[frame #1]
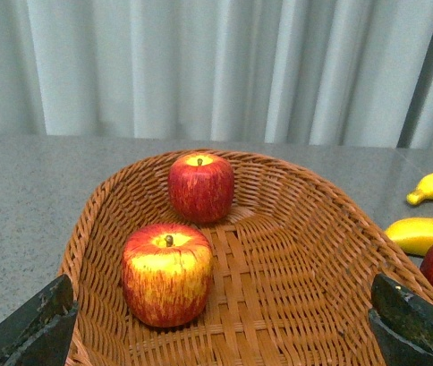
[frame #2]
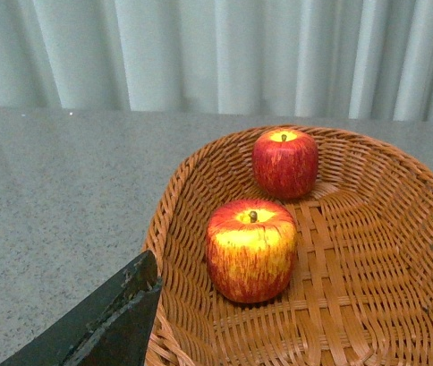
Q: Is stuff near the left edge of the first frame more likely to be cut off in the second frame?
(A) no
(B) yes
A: (A) no
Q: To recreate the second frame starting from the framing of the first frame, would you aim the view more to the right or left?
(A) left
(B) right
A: (A) left
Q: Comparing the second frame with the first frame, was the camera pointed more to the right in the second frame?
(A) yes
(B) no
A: (B) no
